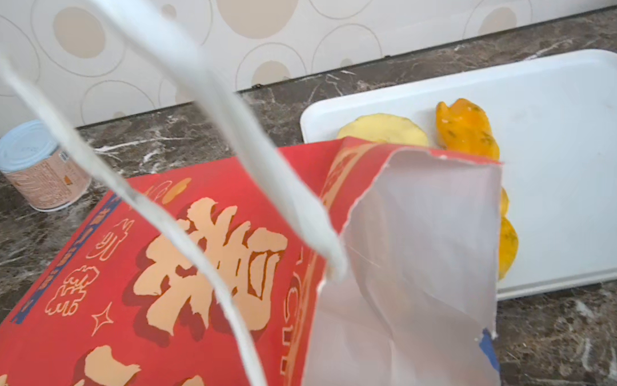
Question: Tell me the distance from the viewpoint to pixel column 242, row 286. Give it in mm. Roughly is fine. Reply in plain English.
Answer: Depth: 125 millimetres.

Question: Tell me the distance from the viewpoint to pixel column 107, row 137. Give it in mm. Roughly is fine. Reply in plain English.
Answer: Depth: 490 millimetres.

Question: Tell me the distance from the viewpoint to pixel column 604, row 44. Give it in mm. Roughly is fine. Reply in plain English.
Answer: Depth: 525 millimetres.

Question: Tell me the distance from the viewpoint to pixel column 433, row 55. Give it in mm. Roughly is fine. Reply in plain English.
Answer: Depth: 545 millimetres.

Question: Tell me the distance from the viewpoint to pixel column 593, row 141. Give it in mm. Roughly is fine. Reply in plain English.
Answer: Depth: 414 millimetres.

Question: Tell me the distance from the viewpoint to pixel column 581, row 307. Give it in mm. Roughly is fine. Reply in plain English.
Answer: Depth: 308 millimetres.

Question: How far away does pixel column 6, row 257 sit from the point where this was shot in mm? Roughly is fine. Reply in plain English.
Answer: I'd estimate 378 millimetres.

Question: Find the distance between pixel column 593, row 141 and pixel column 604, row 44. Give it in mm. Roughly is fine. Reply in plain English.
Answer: About 186 millimetres.

